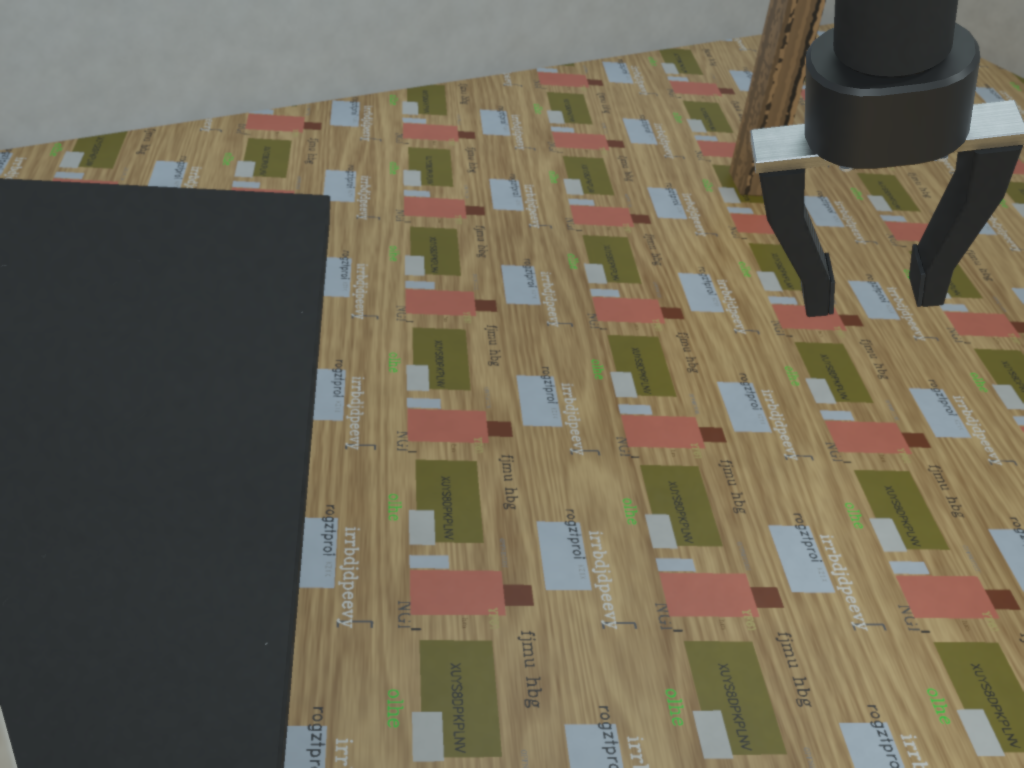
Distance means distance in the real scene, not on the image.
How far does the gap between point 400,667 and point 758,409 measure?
81.2 cm

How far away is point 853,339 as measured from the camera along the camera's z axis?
2.162 m

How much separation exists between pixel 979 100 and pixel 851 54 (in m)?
3.068

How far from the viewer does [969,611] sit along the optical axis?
5.376 ft

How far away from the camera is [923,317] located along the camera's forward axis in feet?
7.380

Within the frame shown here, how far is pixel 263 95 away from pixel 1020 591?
188.3 centimetres

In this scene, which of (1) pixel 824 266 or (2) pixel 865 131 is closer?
(2) pixel 865 131

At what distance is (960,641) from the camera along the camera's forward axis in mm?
1592

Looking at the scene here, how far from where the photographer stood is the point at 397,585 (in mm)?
1567

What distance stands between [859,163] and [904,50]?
0.046 meters

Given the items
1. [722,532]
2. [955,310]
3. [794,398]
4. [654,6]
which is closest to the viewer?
[722,532]

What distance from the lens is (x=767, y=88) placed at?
2.423m

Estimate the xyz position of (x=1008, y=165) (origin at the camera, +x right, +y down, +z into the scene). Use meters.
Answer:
(0.187, -0.082, 0.437)

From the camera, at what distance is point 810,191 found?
2.628 metres

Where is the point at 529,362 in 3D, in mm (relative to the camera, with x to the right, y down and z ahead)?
(30, -37, 2000)

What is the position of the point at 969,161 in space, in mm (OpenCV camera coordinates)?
(174, -85, 443)

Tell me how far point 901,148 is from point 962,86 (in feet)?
0.095

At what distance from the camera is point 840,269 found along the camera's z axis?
2363mm

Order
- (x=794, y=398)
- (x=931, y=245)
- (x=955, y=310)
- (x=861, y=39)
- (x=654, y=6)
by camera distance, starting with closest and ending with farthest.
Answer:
(x=861, y=39)
(x=931, y=245)
(x=794, y=398)
(x=955, y=310)
(x=654, y=6)

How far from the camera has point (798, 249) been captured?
475 millimetres

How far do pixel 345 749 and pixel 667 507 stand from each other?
626 mm

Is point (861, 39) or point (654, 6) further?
point (654, 6)
